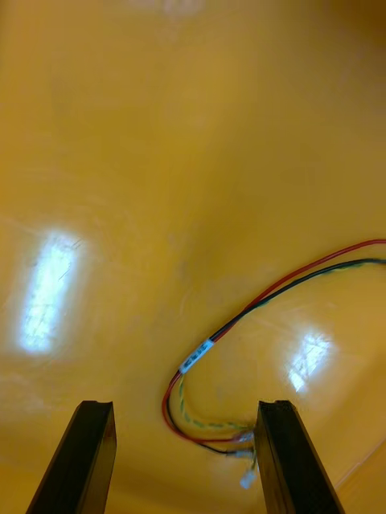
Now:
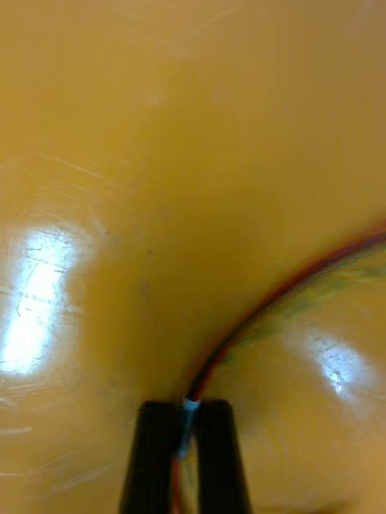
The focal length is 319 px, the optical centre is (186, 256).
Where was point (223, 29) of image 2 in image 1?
[241, 140]
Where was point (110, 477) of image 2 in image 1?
[146, 382]
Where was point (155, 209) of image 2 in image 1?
[196, 223]
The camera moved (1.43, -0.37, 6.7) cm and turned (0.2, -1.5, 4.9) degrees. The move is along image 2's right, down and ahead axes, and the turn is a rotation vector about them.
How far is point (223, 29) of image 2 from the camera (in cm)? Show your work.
Same point in image 1: (241, 140)
Lens distortion: too large to triangulate
Depth by eye ≈ 6.3 cm
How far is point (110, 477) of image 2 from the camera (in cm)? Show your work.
Same point in image 1: (146, 382)
Lens distortion: small
Without the rotation = (146, 382) rotated by (-0.2, 1.5, -4.9) degrees = (165, 386)
Parallax in y = 386 − 477 = -91 px
Pixels from centre = 386 − 256 = 130 px
Depth = (focal length × move down − pixels from centre × move ahead) ÷ parallax = (319 × (-0.37) − 130 × 6.7) ÷ (-91) = (-118.03 − 871) ÷ (-91) = -989.03 ÷ (-91) = 10.9 cm
